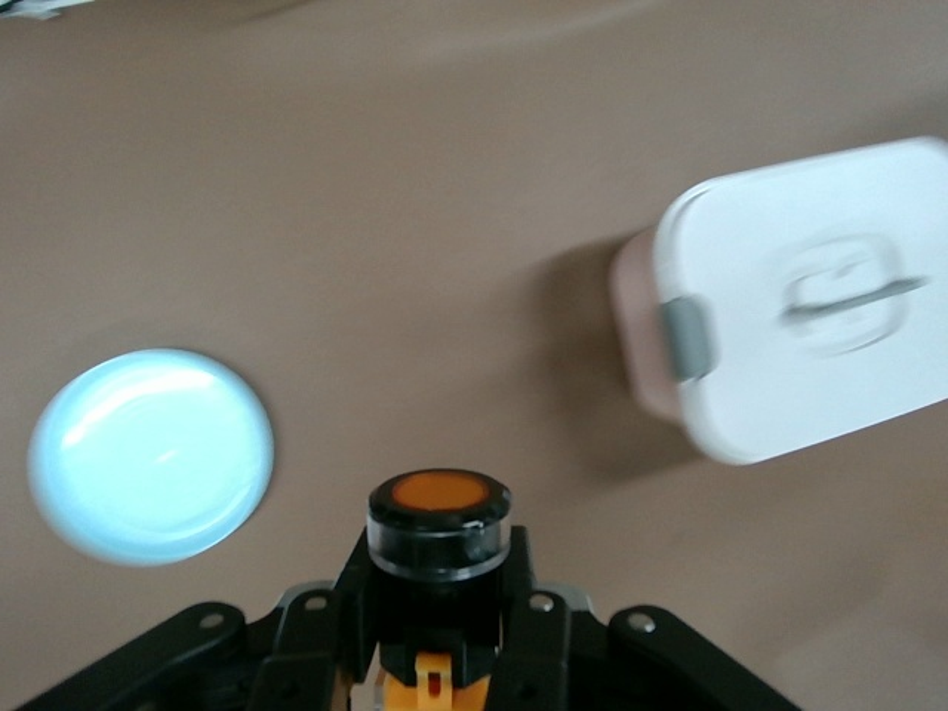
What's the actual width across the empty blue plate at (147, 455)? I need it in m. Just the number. 0.208
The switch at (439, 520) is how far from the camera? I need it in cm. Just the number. 13.0
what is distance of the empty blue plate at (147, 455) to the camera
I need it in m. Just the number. 0.509
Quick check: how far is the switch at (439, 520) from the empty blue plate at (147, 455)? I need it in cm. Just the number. 47.8
